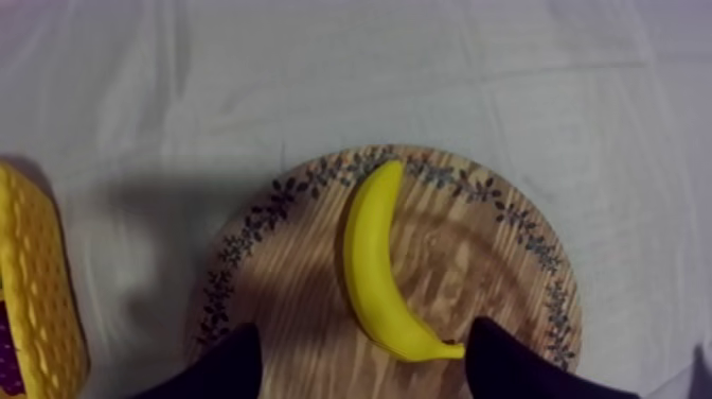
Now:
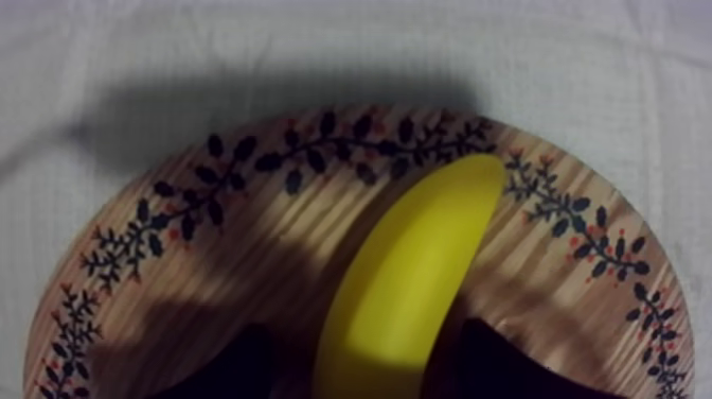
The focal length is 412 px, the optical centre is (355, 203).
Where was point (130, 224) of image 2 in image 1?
[243, 229]
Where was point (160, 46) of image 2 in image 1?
[234, 139]
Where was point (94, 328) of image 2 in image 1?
[231, 289]
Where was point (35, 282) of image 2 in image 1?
[185, 280]
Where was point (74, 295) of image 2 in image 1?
[216, 275]
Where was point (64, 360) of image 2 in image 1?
[212, 317]
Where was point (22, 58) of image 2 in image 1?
[146, 158]
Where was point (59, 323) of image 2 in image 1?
[208, 295]
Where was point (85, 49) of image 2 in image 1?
[189, 147]
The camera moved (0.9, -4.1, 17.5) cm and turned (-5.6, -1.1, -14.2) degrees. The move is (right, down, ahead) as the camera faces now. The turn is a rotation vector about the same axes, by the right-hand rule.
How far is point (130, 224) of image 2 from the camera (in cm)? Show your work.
Match in image 1: (243, 229)
Lens distortion: too large to triangulate
Depth ≈ 14.6 cm
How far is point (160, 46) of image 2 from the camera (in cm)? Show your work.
Match in image 1: (234, 139)
Lens distortion: too large to triangulate
Depth ≈ 15.4 cm
